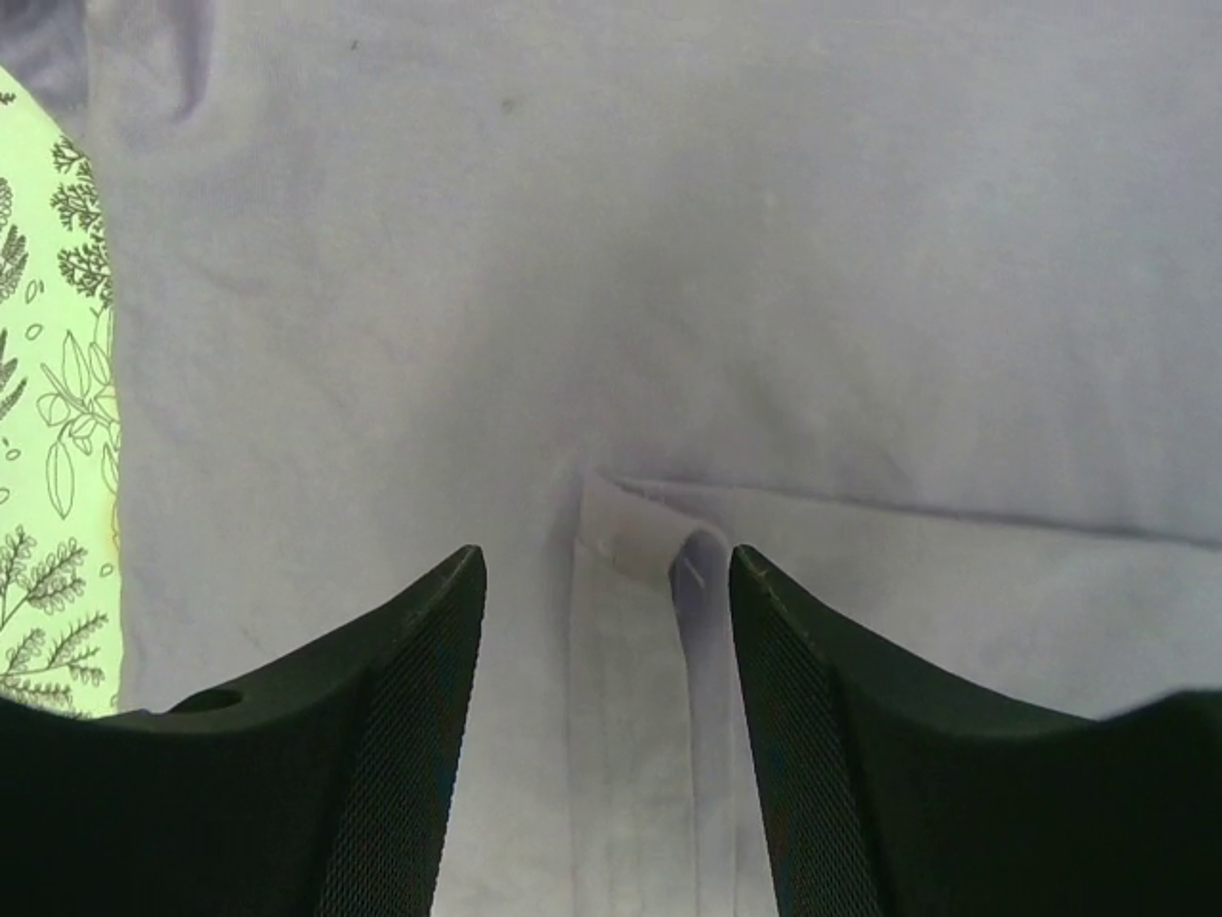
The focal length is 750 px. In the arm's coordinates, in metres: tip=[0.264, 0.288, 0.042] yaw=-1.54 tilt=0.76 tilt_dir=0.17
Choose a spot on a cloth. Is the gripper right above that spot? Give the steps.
Cloth: pixel (62, 635)
Where the gripper would land: (620, 538)
Offset right in the image ≈ -0.157 m
Offset up in the image ≈ -0.034 m
Image right, in the arm's axes = (cos(yaw), sin(yaw)) = (cos(-1.54), sin(-1.54)) = (0.031, -1.000)
Image up, in the arm's axes = (-sin(yaw), cos(yaw)) = (1.000, 0.031)
Move = offset right × image right + offset up × image up = -0.157 × (0.031, -1.000) + (-0.034) × (1.000, 0.031) = (-0.039, 0.156) m
New position = tip + move = (0.264, 0.288) + (-0.039, 0.156) = (0.225, 0.444) m
Length of the move = √((-0.039)² + 0.156²) = 0.161 m
Lined up (within 0.02 m)? 0.161 ≥ 0.02, so no
